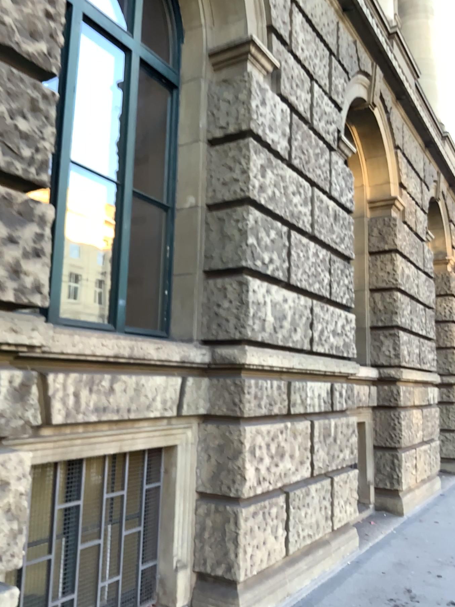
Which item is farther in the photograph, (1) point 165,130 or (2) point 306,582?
(1) point 165,130

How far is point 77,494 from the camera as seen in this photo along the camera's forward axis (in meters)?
3.02

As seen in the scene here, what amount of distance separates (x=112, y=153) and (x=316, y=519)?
335 cm

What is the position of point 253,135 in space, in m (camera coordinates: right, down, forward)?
(0.20, -1.26, 4.03)

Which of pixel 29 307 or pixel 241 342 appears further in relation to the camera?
pixel 241 342

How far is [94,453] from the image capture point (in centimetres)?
288

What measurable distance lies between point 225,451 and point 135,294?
123 centimetres

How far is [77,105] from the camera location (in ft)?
10.8

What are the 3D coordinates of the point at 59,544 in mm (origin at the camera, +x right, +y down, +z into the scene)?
(-913, 1310, 2967)

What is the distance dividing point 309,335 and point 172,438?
5.17 ft

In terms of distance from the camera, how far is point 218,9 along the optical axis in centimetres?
414

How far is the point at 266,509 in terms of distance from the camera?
3792 mm

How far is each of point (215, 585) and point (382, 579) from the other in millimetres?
1532

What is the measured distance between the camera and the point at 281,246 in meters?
4.21

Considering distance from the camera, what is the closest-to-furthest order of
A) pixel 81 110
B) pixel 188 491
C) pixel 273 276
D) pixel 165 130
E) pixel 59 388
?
1. pixel 59 388
2. pixel 81 110
3. pixel 188 491
4. pixel 273 276
5. pixel 165 130

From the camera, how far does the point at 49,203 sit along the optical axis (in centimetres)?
230

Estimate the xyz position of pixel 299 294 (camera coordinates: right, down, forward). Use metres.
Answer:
(0.58, -0.07, 4.40)

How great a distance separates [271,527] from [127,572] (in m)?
1.05

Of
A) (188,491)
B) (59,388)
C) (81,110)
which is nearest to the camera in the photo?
(59,388)

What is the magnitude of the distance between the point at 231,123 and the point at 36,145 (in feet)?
6.65

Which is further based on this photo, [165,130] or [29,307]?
[165,130]

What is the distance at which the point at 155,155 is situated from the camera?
450cm

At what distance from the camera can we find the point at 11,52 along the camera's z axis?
2.16m
